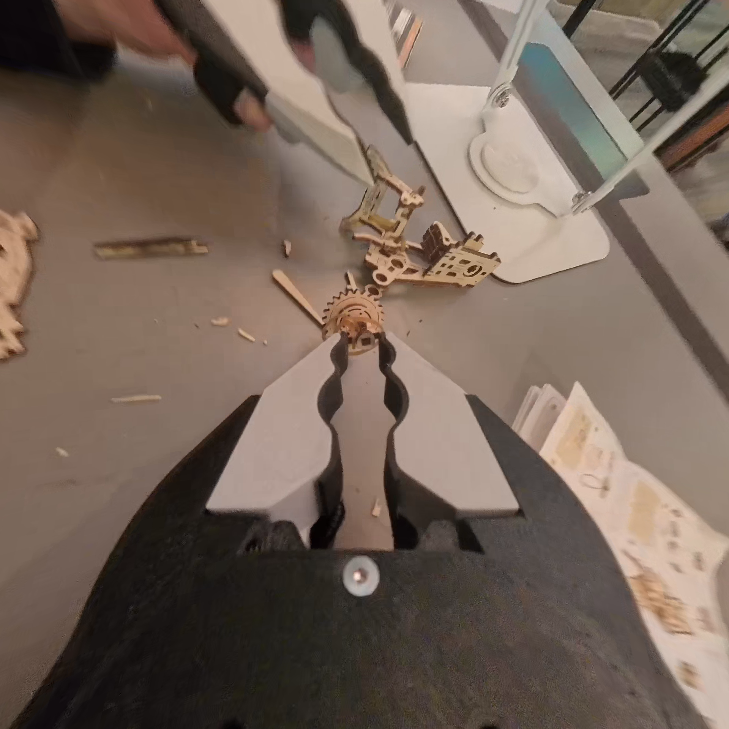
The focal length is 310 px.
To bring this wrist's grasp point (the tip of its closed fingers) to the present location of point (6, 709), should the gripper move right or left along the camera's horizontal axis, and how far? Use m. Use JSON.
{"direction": "left", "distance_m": 0.133}

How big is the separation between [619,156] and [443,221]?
30.9 centimetres

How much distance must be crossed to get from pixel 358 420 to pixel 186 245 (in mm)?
146

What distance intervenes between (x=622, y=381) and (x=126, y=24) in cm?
40.7

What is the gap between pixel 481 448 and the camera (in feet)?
0.253

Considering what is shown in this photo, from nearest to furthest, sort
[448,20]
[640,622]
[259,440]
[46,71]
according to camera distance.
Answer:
[640,622] < [259,440] < [46,71] < [448,20]

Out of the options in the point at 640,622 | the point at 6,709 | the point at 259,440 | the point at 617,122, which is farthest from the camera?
the point at 617,122

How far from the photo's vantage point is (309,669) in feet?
0.132

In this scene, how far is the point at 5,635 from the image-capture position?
0.391ft

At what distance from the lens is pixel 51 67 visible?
0.194 m

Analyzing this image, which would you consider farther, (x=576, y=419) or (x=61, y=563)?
(x=576, y=419)

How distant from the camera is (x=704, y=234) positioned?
37.8 cm

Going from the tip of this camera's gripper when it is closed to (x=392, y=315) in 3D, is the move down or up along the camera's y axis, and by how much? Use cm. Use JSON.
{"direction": "up", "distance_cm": 1.9}

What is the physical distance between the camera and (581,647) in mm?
42

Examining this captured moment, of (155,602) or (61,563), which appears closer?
(155,602)

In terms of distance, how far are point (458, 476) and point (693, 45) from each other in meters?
4.160

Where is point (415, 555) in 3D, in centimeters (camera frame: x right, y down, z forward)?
(0.9, 3.3, 5.2)

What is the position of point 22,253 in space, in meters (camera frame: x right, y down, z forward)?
(-0.177, -0.057, 0.158)

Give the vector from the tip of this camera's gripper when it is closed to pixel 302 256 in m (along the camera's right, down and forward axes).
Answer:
(-0.043, -0.059, 0.057)

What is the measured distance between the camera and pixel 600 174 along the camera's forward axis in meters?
0.354

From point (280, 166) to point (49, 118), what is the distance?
0.450ft

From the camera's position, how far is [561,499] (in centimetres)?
6.5

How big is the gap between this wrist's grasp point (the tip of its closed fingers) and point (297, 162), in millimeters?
169

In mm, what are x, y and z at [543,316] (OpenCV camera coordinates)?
(150, -40, 256)

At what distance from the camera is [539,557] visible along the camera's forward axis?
56 mm

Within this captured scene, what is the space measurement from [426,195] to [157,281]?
21.6cm

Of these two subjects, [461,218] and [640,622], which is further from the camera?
[461,218]
